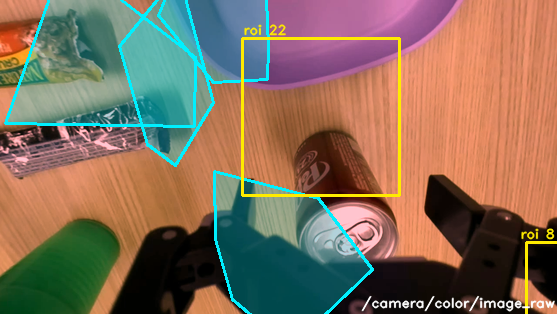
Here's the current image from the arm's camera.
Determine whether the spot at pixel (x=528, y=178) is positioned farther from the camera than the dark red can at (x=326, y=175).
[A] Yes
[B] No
A
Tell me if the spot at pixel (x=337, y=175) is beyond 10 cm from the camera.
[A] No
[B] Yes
B
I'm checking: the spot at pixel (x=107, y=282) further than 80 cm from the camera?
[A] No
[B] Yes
A
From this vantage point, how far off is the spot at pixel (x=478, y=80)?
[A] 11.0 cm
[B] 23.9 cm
B
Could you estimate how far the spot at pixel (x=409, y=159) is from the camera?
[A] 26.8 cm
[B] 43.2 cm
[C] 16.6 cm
A
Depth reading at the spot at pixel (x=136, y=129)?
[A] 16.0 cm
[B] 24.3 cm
B
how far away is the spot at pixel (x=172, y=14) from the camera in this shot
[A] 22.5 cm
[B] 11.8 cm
A
